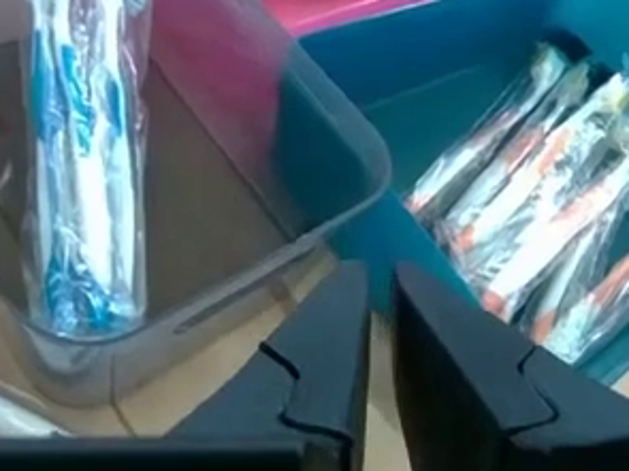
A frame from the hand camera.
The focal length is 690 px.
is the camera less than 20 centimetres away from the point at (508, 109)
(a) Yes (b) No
b
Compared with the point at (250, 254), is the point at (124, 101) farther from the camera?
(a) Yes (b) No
b
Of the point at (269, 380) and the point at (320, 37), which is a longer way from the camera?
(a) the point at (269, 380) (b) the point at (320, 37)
b
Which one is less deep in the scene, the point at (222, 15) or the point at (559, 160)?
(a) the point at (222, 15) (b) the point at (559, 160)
a
